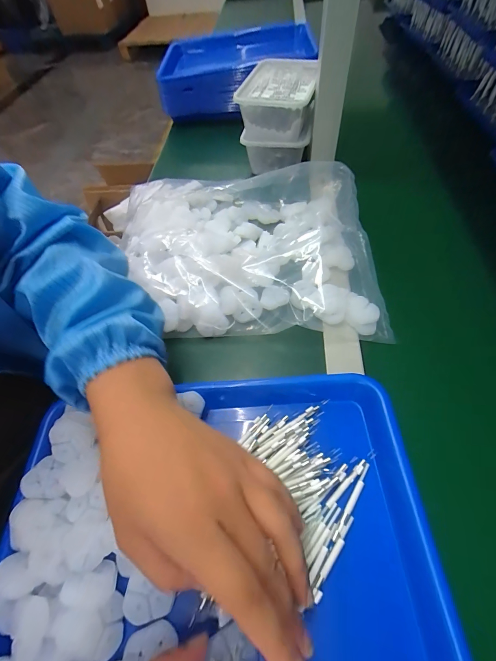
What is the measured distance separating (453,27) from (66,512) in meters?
1.309

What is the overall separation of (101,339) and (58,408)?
0.403 ft

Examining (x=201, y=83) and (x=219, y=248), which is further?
(x=201, y=83)

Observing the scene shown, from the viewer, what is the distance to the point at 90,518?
0.246 m

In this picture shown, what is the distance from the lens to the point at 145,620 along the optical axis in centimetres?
22.5

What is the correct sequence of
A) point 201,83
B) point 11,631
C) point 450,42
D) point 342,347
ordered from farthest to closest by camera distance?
point 450,42 → point 201,83 → point 342,347 → point 11,631

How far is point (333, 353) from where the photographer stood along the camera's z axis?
14.01 inches

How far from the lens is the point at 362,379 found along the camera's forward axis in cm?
30.0

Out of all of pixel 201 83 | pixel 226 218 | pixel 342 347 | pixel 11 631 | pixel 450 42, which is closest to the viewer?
pixel 11 631

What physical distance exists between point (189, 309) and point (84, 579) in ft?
0.837

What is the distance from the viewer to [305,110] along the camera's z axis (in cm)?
54.0

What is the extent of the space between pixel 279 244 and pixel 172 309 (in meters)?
0.157

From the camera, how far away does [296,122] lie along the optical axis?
0.466m

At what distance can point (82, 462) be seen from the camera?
27.0cm

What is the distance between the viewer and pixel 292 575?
0.628 feet

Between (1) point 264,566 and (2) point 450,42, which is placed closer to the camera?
(1) point 264,566

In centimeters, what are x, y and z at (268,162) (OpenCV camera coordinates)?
(3.6, -29.2, 53.4)

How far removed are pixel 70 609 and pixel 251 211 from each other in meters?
0.491

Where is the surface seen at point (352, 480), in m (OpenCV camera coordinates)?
(0.092, 0.132, 0.271)

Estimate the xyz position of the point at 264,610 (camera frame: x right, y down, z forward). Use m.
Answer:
(0.009, 0.148, 0.162)

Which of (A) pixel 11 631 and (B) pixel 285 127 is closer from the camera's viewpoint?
(A) pixel 11 631

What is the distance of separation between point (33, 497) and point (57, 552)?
4.9cm

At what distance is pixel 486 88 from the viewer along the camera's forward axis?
2.076ft
